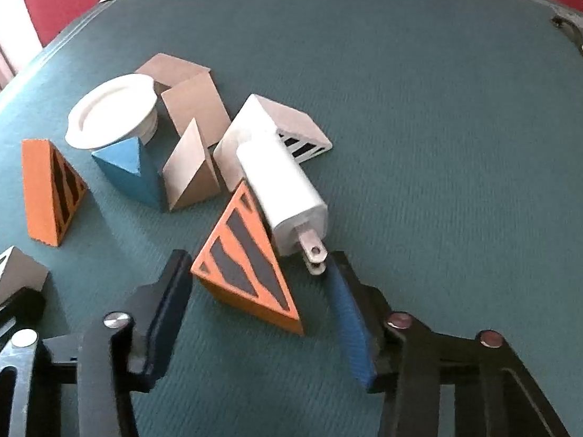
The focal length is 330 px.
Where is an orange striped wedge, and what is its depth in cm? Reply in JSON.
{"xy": [247, 268], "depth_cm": 10.4}
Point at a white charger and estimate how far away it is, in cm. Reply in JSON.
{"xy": [284, 184], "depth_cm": 12.0}
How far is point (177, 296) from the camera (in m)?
0.094
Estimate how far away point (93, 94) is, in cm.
19.7
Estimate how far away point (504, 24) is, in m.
0.229
